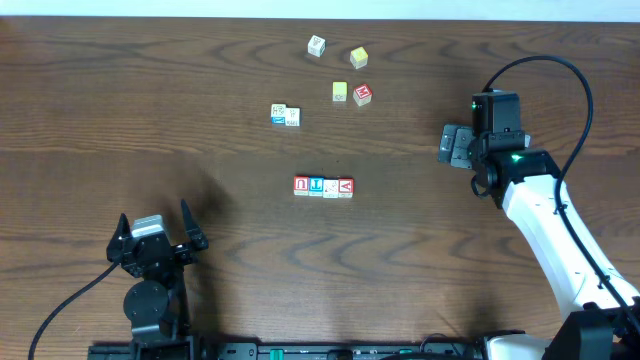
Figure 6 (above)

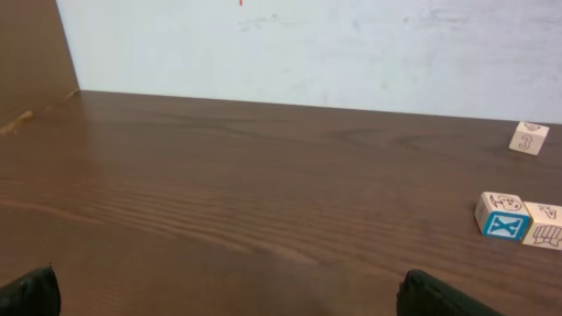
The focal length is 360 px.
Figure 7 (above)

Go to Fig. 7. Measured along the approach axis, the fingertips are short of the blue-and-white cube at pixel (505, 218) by 19.3 cm.
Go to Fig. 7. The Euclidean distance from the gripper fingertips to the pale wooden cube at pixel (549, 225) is 34.4 cm.
